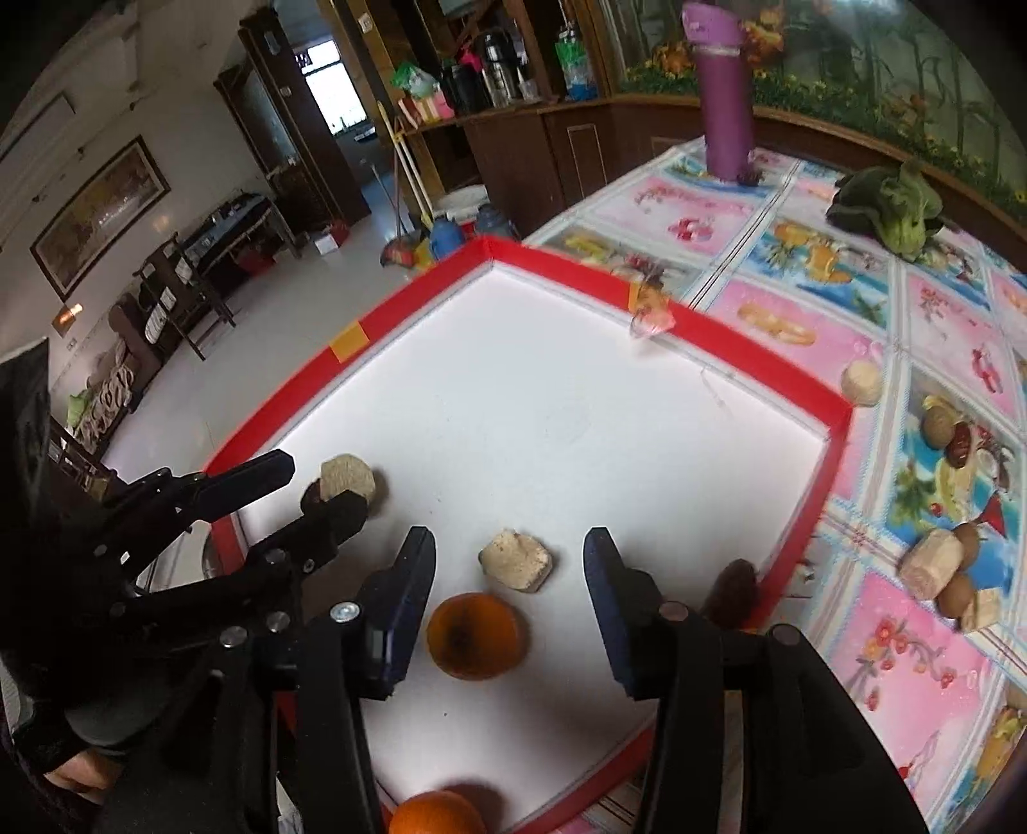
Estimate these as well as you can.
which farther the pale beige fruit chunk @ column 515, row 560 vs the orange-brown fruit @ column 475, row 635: The pale beige fruit chunk
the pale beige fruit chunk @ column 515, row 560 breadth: 25 millimetres
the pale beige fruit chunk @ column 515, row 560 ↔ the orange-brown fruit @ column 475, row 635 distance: 33 millimetres
